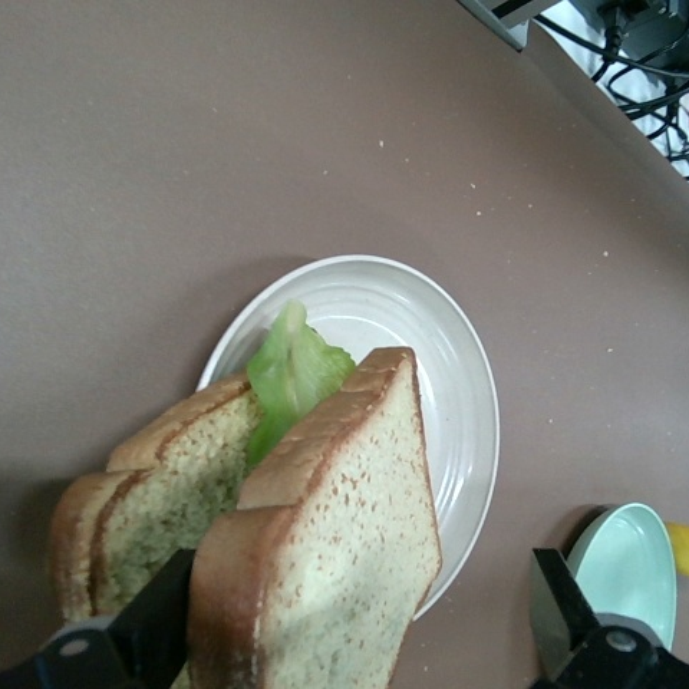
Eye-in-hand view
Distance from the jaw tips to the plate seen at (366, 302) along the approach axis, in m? 0.141 m
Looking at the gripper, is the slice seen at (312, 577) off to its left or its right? left
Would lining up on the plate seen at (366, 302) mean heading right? no
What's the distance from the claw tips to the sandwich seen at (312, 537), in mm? 27 mm
